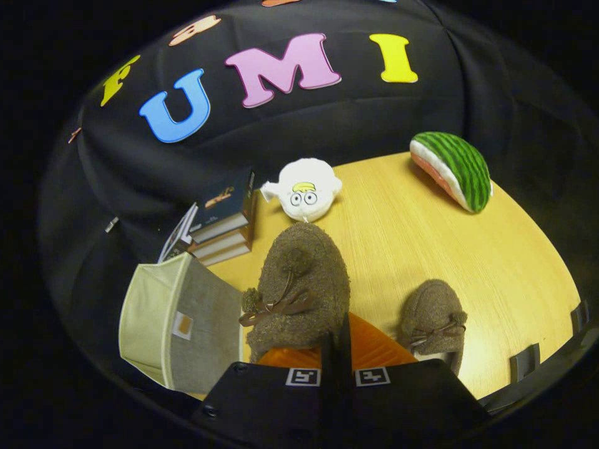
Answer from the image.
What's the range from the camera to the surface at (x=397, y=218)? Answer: About 40.7 centimeters.
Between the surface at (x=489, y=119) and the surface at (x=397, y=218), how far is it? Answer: About 78.1 centimeters.
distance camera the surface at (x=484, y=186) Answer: About 29.0 centimeters.
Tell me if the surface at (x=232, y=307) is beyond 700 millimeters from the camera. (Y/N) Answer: N.
